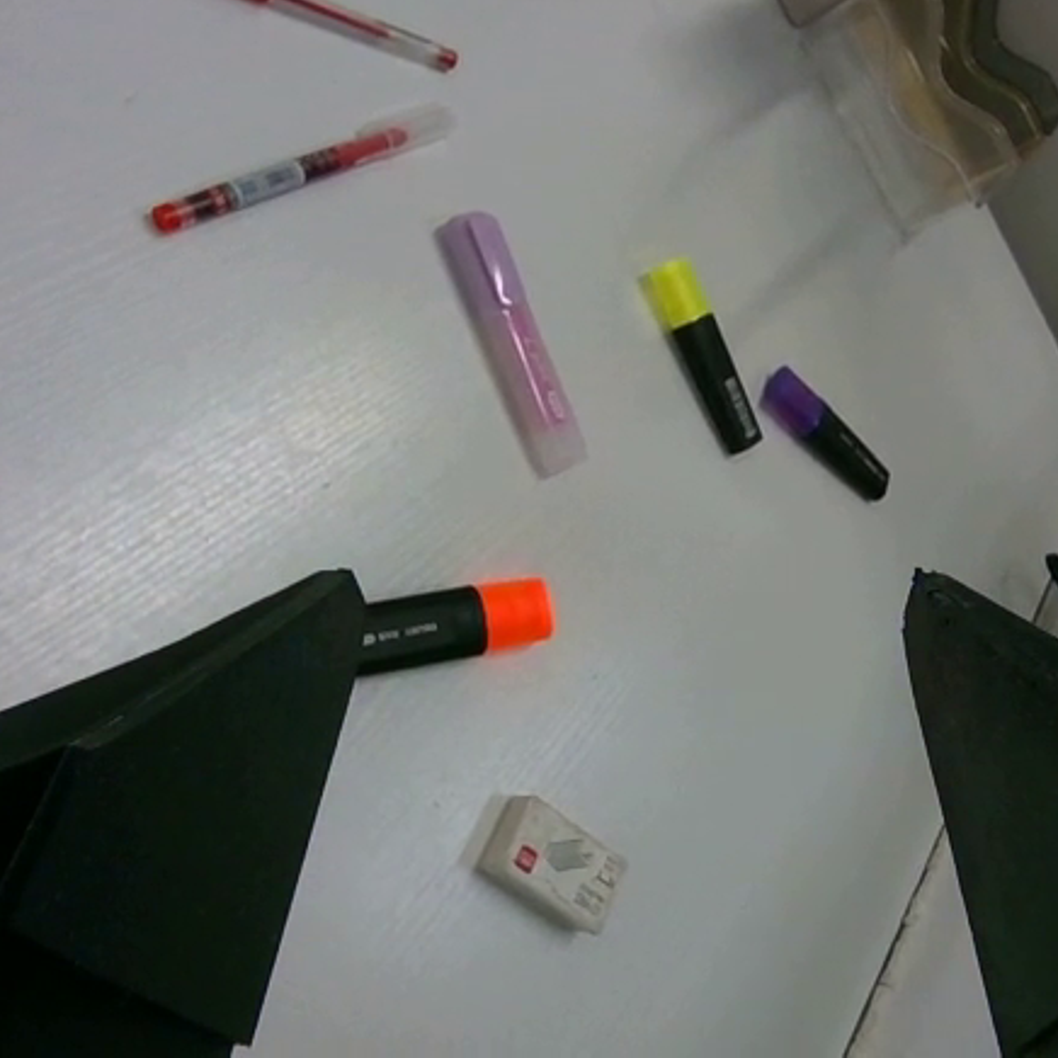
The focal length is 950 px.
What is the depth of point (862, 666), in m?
0.538
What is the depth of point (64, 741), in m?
0.082
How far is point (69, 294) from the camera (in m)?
0.305
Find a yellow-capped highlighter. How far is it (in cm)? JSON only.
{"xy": [675, 294], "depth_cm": 48.5}
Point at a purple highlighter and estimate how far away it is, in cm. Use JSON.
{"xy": [488, 275], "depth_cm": 40.5}
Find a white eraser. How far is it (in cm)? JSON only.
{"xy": [542, 857], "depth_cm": 36.1}
